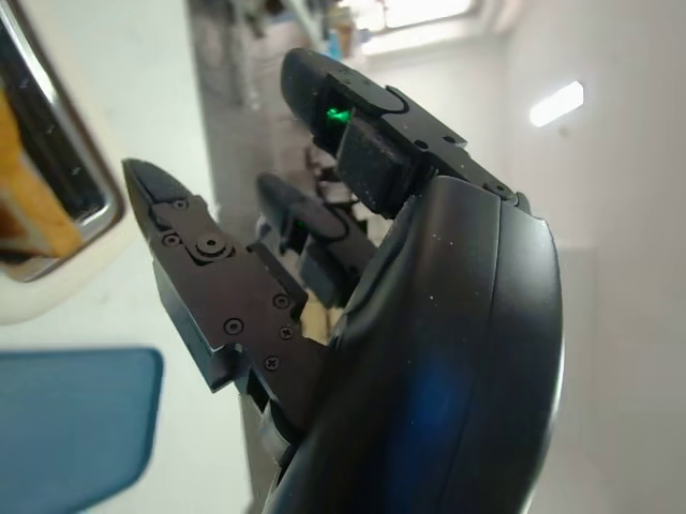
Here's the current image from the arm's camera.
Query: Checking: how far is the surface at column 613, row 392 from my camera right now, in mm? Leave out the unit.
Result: 2578
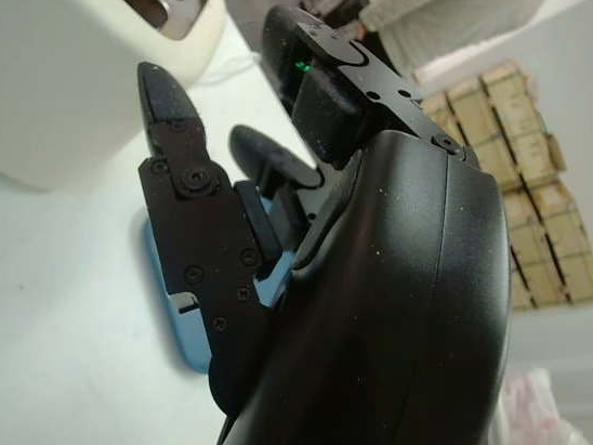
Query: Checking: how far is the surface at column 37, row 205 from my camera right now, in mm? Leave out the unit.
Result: 224
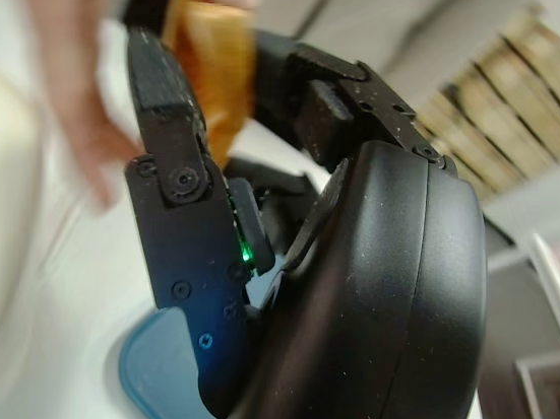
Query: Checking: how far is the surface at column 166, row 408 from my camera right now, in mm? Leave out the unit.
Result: 220
